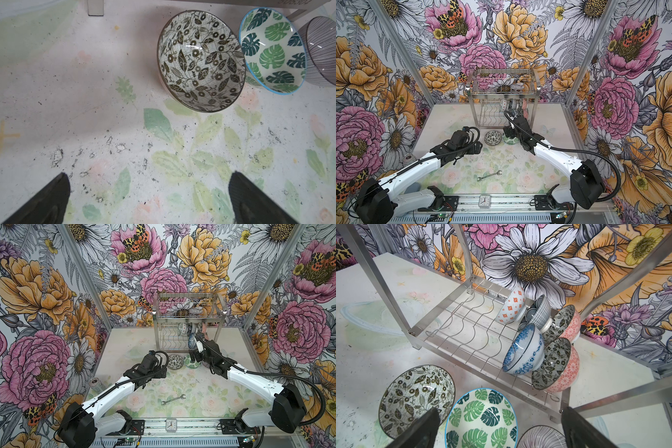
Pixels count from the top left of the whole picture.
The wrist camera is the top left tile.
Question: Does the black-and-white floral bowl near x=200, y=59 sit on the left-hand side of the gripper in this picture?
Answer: No.

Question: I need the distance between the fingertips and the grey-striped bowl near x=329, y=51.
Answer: 399 mm.

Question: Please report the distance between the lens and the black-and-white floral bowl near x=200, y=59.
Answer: 246 mm.

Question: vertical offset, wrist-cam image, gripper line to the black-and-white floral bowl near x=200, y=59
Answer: Up 14 mm.

